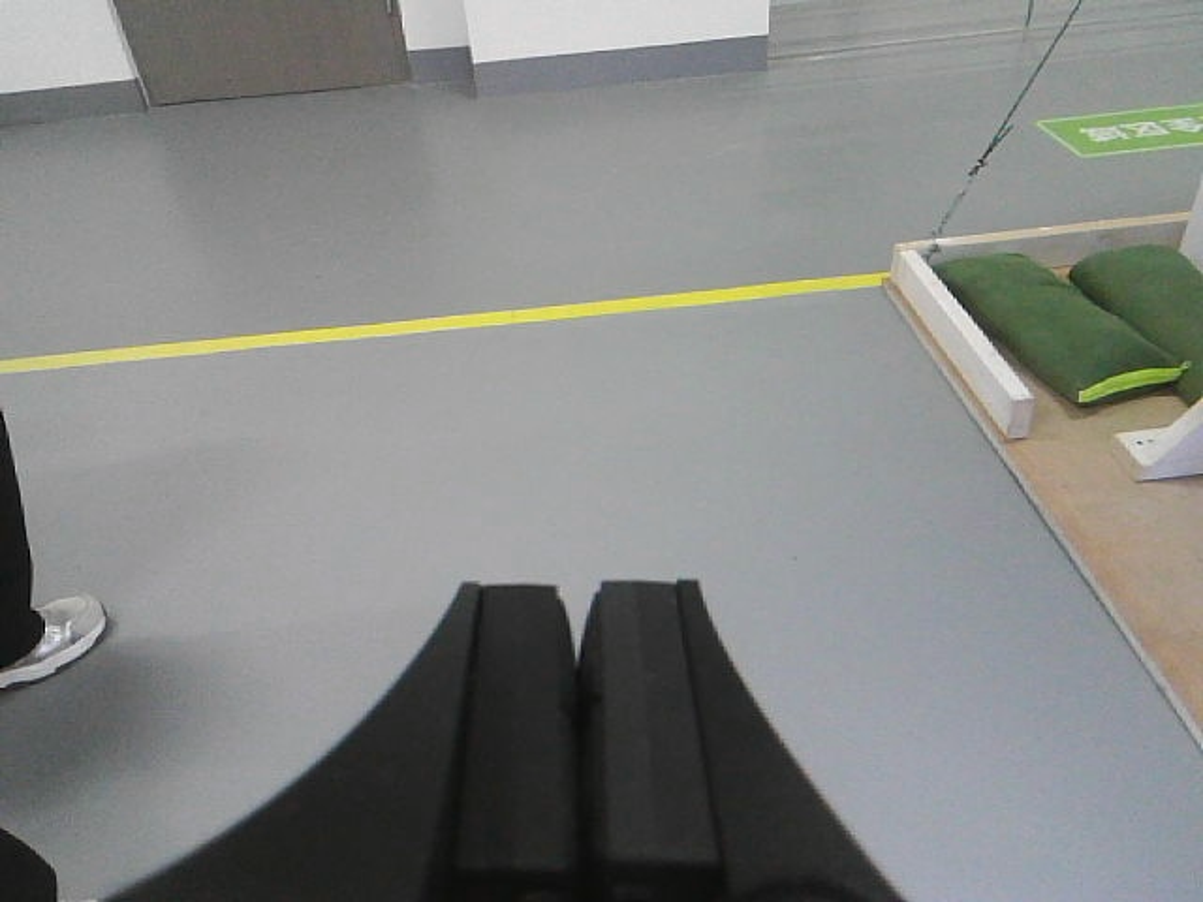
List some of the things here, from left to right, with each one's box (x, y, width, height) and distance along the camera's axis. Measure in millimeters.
gray shoe: [0, 596, 107, 92], 1271 mm
wooden frame: [885, 214, 318, 532], 1253 mm
green sandbag: [934, 254, 248, 152], 1476 mm
green sandbag: [1070, 244, 133, 160], 1591 mm

